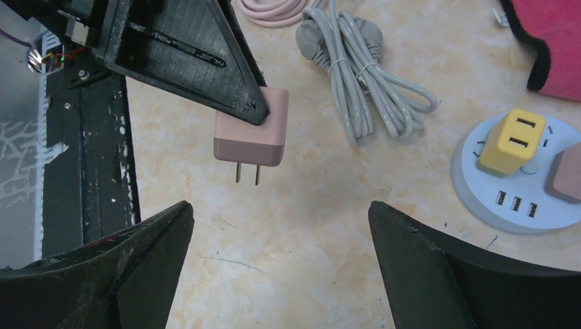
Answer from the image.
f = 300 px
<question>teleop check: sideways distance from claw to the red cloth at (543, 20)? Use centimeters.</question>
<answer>Right by 27.6 centimetres</answer>
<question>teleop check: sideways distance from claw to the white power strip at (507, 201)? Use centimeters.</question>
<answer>Right by 18.7 centimetres</answer>
